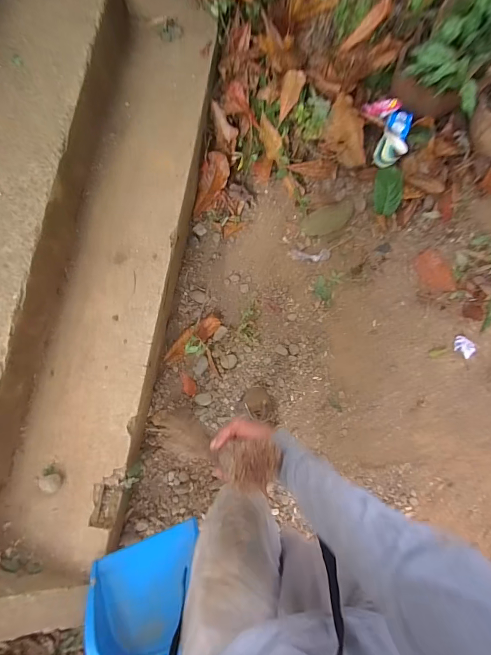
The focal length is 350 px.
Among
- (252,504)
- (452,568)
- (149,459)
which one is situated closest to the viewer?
(452,568)

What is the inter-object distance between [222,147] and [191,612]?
1.29 metres

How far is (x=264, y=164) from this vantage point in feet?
4.13

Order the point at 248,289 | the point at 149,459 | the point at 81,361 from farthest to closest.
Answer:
the point at 248,289 > the point at 149,459 > the point at 81,361

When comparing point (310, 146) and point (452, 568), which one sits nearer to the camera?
point (452, 568)

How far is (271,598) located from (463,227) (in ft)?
4.35

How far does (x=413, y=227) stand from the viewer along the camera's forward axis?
1281 mm

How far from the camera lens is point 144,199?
1.09 meters

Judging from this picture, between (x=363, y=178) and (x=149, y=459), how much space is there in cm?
124.3

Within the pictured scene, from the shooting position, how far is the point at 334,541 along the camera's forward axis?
0.41m

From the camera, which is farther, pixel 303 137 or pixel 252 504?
pixel 303 137

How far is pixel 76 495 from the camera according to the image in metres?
0.96

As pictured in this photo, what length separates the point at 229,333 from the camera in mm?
1213

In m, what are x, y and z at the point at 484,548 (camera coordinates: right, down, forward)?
(0.811, 0.749, 1.178)

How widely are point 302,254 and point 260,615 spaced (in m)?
1.06

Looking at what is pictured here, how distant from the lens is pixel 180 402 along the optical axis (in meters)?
1.18

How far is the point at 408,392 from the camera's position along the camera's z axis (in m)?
1.23

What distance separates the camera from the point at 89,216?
1.06 m

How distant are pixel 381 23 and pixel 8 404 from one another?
1.73m

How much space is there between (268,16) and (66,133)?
0.86 metres

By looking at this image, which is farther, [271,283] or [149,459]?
[271,283]

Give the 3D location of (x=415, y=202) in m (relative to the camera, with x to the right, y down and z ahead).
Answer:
(0.615, -0.452, 1.256)

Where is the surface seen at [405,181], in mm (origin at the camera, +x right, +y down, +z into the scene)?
(576, -527, 1254)
